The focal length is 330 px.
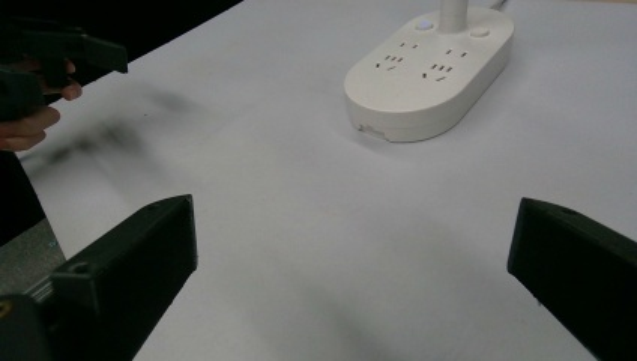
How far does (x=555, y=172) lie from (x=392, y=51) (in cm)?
16.1

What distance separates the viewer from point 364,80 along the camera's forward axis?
0.880 ft

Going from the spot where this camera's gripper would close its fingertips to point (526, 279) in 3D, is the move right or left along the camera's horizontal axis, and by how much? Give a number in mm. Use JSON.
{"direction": "right", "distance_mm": 46}

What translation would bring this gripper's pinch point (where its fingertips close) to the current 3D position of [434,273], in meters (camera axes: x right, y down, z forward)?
(0.055, 0.044, 0.067)

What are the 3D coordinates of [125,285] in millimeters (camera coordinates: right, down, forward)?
(-38, 21, 64)

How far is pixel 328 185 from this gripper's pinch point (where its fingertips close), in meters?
0.129

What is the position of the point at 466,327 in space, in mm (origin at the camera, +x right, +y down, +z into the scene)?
(72, 71, 157)

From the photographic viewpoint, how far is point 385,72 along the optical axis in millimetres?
268

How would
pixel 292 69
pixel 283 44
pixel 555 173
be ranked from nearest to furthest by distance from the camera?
pixel 555 173 → pixel 292 69 → pixel 283 44

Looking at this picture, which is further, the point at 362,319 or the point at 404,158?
the point at 404,158

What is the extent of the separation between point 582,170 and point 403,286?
13.3 centimetres

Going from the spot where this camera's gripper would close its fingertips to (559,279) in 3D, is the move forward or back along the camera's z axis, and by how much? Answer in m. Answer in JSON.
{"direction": "back", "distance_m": 0.037}

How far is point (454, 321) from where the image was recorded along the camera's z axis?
161 millimetres

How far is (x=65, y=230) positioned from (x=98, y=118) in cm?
18.8

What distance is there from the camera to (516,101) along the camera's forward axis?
25.3cm

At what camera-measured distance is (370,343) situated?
0.163 meters

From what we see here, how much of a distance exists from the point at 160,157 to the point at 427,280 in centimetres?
26.7

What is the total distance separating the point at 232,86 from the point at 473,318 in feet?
1.098

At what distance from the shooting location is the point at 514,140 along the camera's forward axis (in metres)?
0.227

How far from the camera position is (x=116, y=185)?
0.303 meters

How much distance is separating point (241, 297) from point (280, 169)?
10.6cm

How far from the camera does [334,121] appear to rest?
11.43 inches

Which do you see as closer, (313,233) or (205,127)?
(313,233)

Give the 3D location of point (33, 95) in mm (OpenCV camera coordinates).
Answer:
(-198, -59, 226)

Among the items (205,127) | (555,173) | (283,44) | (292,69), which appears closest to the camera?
(555,173)

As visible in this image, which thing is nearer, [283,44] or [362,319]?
[362,319]

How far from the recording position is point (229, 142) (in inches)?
12.11
